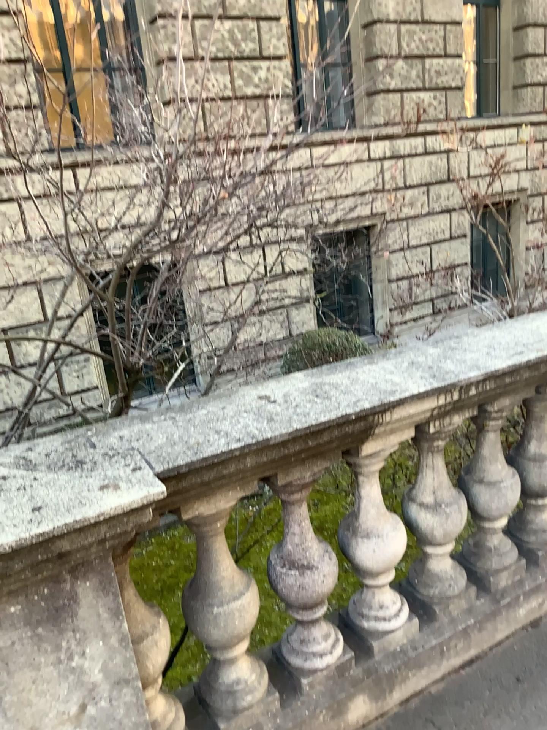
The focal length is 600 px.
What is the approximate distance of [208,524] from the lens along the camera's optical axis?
1442 millimetres

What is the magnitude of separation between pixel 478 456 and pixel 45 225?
1.55 metres

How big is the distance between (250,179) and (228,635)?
4.22 ft

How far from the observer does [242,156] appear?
1.89 metres

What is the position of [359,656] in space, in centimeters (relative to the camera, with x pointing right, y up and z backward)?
(26, -88, -178)

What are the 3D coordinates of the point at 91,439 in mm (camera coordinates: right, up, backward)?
(-395, -179, -1316)

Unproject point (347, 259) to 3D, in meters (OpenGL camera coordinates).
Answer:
(0.30, 0.38, -2.38)

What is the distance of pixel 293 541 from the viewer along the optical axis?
5.46 ft

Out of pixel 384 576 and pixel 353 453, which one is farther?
pixel 384 576

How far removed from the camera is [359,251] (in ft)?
7.74

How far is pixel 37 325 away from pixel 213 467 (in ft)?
2.54

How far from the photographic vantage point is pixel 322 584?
1.66 meters

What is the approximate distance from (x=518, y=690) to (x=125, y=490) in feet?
4.94

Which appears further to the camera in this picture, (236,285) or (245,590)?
(236,285)

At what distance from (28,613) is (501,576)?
1.58 meters

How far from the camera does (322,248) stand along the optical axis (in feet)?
7.69

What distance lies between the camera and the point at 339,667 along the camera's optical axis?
68.5 inches

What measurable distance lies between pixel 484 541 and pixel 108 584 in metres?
1.33

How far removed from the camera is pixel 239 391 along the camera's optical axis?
5.19ft

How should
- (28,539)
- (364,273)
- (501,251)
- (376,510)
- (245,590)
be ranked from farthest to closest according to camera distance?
(501,251), (364,273), (376,510), (245,590), (28,539)

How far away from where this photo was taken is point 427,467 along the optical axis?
6.30 feet

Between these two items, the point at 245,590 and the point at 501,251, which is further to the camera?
the point at 501,251

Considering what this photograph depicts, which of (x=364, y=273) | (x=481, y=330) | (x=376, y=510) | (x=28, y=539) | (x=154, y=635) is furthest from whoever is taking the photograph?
(x=364, y=273)
